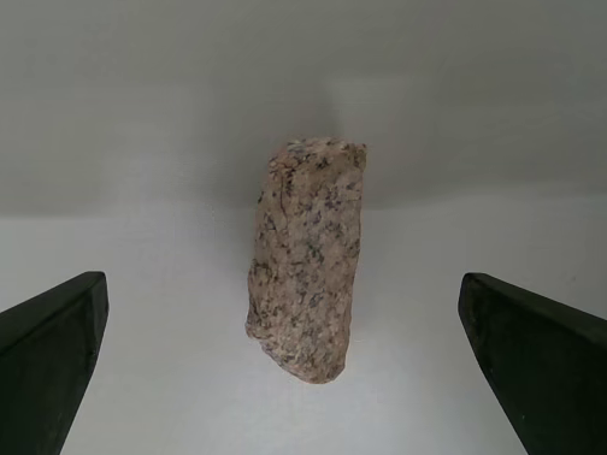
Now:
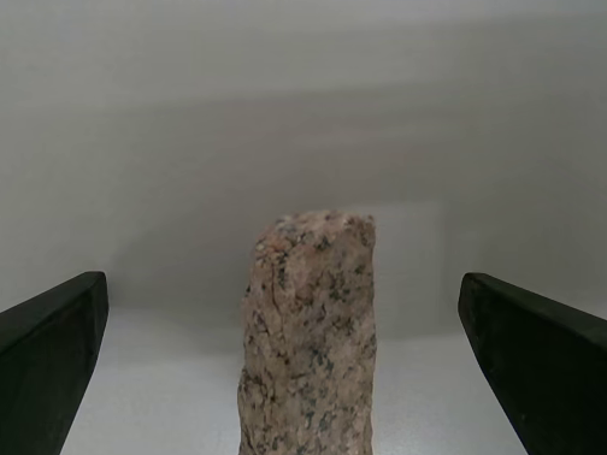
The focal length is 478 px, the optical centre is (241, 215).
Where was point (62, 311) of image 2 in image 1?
on the gripper
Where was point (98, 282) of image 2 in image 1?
on the gripper
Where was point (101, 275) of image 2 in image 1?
on the gripper
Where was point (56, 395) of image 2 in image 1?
on the gripper
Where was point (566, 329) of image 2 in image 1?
on the gripper
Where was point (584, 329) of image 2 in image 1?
on the gripper
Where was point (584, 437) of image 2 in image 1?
on the gripper
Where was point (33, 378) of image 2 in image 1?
on the gripper
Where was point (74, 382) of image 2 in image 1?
on the gripper
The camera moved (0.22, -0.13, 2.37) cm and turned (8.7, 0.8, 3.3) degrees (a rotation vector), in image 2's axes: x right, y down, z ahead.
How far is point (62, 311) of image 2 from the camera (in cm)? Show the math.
Same point in image 1: it moves with the camera, so can't triangulate
Depth by eye ≈ 8.5 cm
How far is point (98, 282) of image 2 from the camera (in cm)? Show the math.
Same point in image 1: it moves with the camera, so can't triangulate
Depth by eye ≈ 10.2 cm
